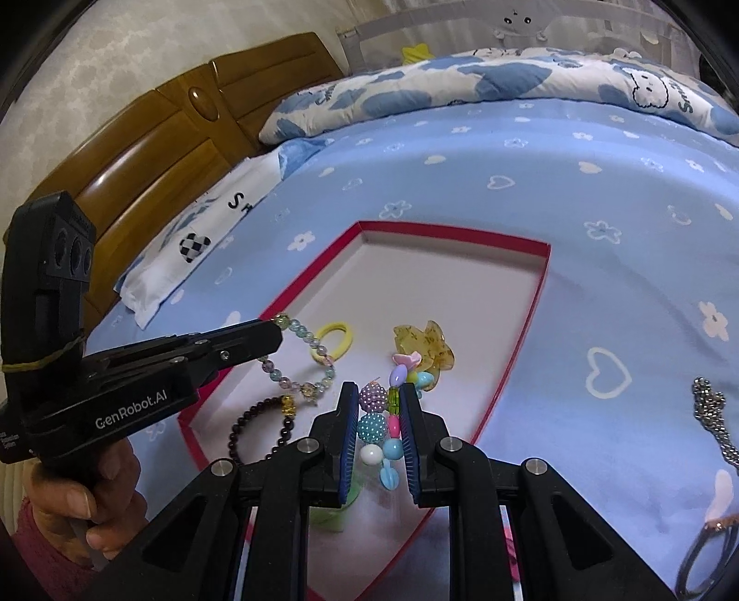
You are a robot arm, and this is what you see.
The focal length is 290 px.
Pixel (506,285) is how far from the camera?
Roughly 0.210 m from the viewpoint.
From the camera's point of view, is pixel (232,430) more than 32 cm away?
no
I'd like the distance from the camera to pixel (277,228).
Close to 0.449 m.
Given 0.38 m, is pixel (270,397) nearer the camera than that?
yes
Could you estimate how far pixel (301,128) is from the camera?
It's roughly 0.846 m from the lens.
